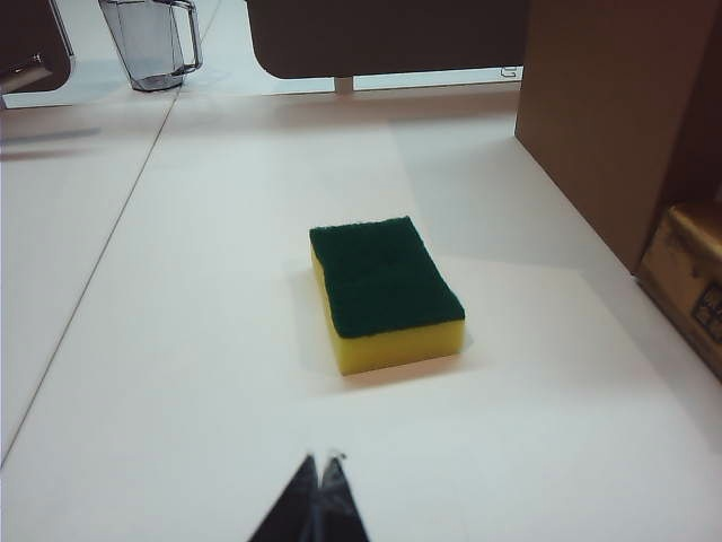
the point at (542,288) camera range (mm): 327
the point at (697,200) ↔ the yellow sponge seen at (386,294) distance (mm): 192
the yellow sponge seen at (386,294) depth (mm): 282
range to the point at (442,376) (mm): 270
